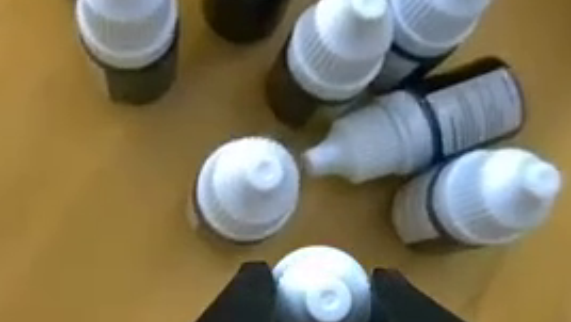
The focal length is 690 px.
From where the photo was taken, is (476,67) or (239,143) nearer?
(239,143)

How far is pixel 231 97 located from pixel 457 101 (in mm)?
49

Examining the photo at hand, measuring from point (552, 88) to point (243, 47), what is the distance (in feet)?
0.25

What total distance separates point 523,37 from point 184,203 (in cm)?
9.3

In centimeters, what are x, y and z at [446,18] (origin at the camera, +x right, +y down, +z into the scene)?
(2.9, -2.6, 12.7)

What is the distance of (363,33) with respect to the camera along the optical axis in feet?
0.39

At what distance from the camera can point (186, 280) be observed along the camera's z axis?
147 mm

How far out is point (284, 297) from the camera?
10.0 cm

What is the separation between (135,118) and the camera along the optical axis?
15.2cm

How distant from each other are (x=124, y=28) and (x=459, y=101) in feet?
0.23

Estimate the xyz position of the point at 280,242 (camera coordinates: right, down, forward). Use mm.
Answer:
(-1, 18, 152)

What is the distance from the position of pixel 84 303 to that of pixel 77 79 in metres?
0.05

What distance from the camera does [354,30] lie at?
118 millimetres

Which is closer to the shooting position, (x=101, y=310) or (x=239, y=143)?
(x=239, y=143)

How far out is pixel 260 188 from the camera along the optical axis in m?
0.11

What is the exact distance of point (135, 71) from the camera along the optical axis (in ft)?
0.43

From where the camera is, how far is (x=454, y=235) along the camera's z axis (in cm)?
12.9

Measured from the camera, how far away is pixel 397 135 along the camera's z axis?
0.466ft

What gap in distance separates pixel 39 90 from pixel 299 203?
0.06 meters

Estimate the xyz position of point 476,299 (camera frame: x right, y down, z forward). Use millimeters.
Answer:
(43, 32, 157)
